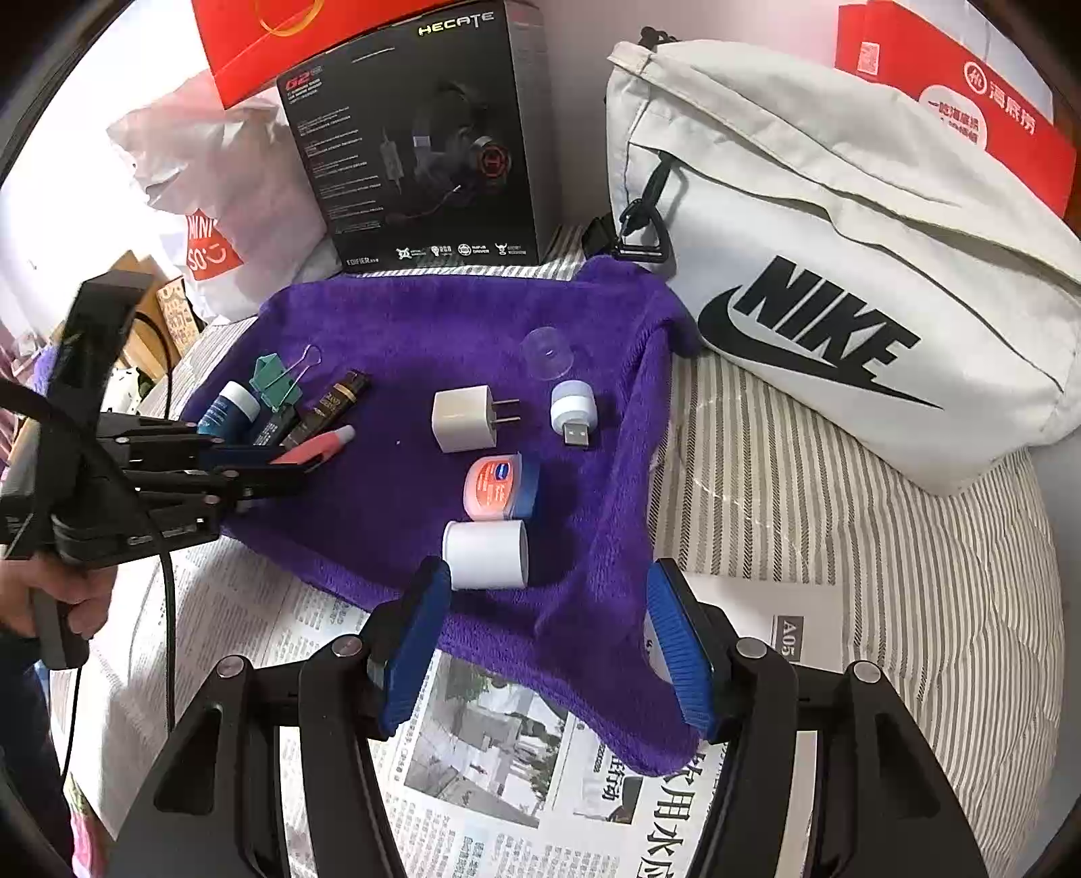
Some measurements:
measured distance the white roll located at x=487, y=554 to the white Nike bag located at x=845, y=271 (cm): 20.4
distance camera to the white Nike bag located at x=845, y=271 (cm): 14.2
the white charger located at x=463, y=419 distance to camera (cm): 20.0
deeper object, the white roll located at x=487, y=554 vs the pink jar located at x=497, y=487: pink jar
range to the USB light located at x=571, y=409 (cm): 20.2
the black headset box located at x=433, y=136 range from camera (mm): 235
